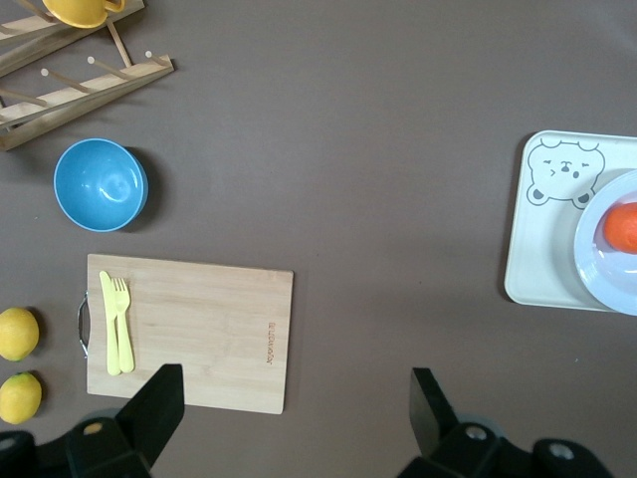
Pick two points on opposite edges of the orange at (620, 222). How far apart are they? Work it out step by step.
True size ≈ 6.5 cm
Opposite edges: (620, 205), (620, 250)
Size in pixels = 250 - 205 = 45 px
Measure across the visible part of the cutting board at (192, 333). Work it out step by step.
True size ≈ 32.5 cm
Opposite edges: (91, 325), (288, 342)
Size in pixels = √((288 - 91)² + (342 - 325)²) = 198 px
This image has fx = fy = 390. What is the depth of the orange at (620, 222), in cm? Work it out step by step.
Depth = focal length · true size / size in pixels = 390 · 6.5 / 45 = 56.3 cm
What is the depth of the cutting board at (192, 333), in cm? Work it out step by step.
Depth = focal length · true size / size in pixels = 390 · 32.5 / 198 = 64.0 cm
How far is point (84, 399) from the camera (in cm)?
65.3
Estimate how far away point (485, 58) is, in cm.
56.8
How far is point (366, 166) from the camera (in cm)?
59.3
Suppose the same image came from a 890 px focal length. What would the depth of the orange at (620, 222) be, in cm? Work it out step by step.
Depth = focal length · true size / size in pixels = 890 · 6.5 / 45 = 128.6 cm
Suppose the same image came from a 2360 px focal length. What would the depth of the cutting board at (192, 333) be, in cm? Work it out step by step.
Depth = focal length · true size / size in pixels = 2360 · 32.5 / 198 = 387.4 cm
